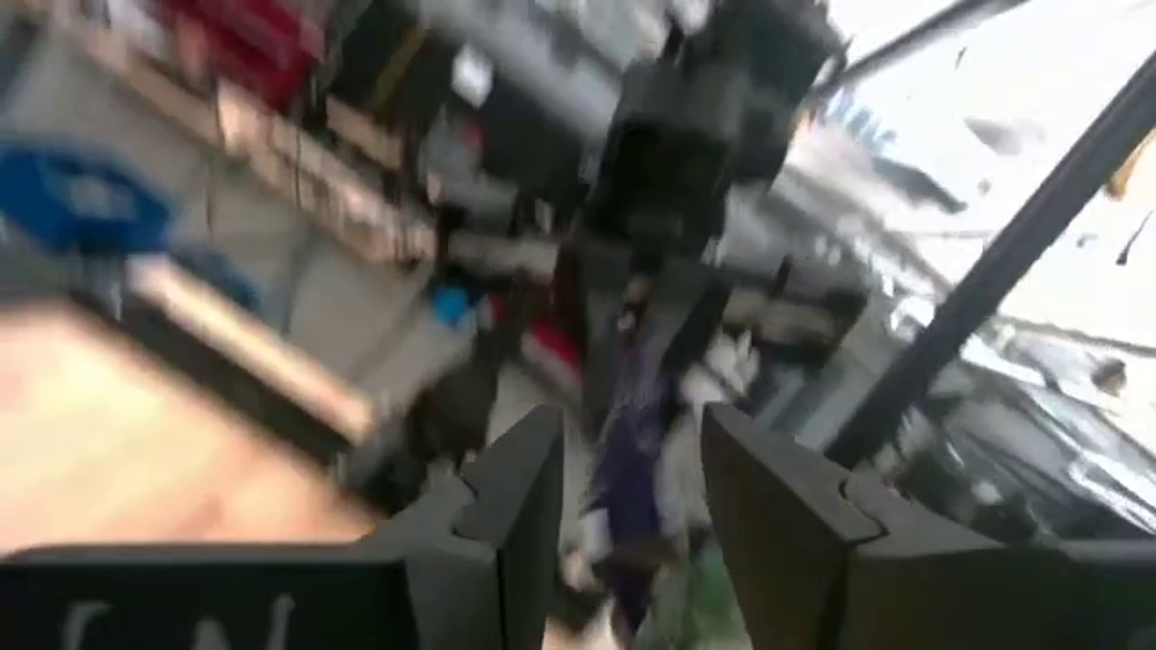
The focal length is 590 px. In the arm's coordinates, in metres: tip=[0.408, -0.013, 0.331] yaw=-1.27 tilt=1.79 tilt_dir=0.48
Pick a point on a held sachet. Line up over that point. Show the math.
Held sachet: at (631, 443)
Spot straight below the gripper: below the image
Error right in the image ≈ 0.012 m
Error up in the image ≈ 0.048 m
Image right, in the arm's axes = (cos(yaw), sin(yaw)) = (cos(-1.27), sin(-1.27)) = (0.296, -0.955)
Image up, in the arm's axes = (-sin(yaw), cos(yaw)) = (0.955, 0.296)
Move = error right × image right + error up × image up = 0.012 × (0.296, -0.955) + 0.048 × (0.955, 0.296) = (0.049, 0.003) m
New position = tip + move = (0.408, -0.013) + (0.049, 0.003) = (0.457, -0.010) m
Distance to move = √(0.049² + 0.003²) = 0.049 m
Lined up before moving (within 0.02 m)? 0.049 ≥ 0.02, so no
